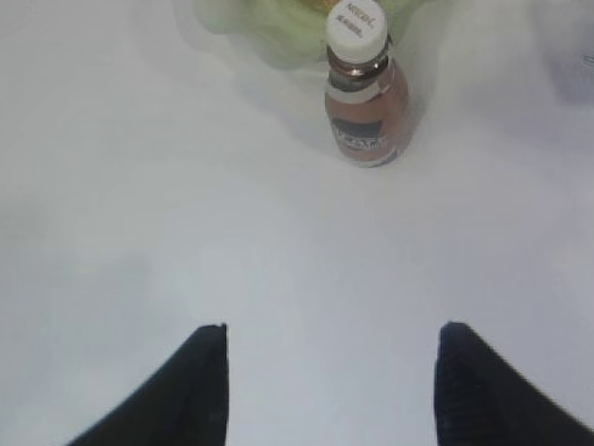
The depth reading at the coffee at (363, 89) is 35 centimeters.
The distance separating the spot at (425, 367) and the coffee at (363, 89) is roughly 20 centimeters.
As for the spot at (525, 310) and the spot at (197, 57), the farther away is the spot at (197, 57).
